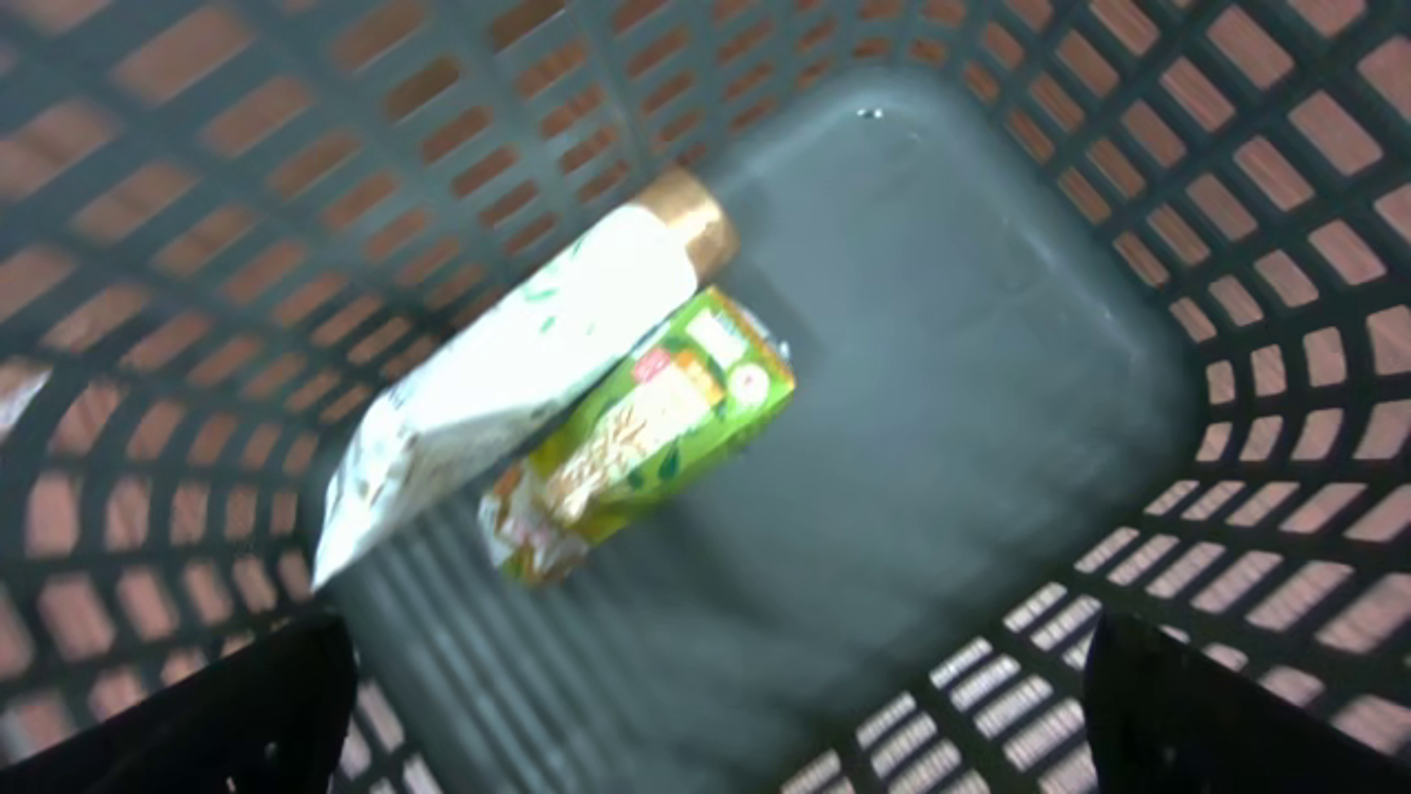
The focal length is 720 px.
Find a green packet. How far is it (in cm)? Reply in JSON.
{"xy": [697, 387], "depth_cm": 27.5}
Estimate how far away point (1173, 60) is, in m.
0.230
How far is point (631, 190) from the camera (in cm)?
30.3
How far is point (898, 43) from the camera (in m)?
0.309
